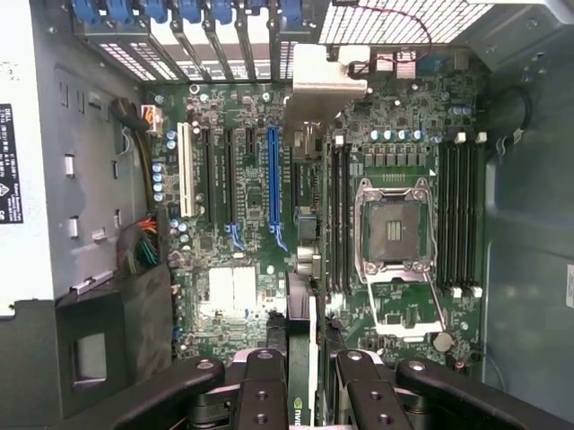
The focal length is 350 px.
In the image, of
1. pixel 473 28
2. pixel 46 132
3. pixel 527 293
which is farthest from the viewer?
pixel 527 293

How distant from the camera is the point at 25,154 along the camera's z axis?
0.621ft

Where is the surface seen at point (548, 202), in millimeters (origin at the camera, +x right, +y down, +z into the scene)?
(198, -13, 264)

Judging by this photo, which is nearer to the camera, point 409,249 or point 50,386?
point 50,386

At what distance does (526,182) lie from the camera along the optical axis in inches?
11.40

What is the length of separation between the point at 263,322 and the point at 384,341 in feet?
0.393

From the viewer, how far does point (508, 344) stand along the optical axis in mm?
316

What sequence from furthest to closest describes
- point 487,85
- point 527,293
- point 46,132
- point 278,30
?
1. point 487,85
2. point 527,293
3. point 278,30
4. point 46,132

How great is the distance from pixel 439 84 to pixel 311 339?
0.302 m

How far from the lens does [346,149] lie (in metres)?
0.328

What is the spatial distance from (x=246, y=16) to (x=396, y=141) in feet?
0.604

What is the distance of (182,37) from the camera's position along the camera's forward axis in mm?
231

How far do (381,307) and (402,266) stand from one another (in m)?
0.047

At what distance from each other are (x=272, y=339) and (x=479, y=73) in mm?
335

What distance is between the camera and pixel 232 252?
0.342 metres

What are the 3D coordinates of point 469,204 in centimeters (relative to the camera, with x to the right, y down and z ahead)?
(17.9, -1.4, 34.2)

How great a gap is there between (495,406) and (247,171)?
11.18 inches

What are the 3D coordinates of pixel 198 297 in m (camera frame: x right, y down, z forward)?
(-0.086, 0.077, 0.346)

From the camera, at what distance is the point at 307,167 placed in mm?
337

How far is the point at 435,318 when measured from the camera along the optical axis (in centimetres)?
35.4

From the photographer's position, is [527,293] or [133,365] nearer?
[133,365]

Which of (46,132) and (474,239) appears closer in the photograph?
(46,132)

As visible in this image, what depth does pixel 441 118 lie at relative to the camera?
0.337 metres
